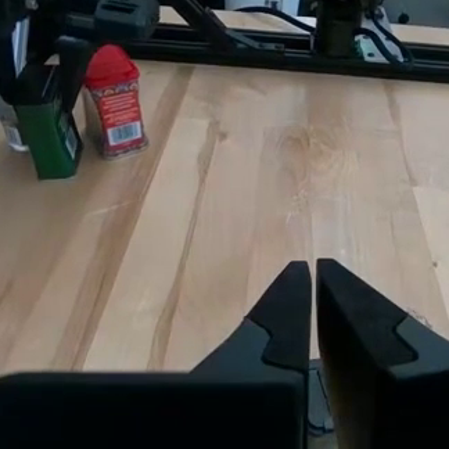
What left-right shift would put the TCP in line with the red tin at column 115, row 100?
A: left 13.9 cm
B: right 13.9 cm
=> A
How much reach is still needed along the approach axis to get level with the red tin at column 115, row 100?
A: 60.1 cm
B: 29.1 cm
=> B
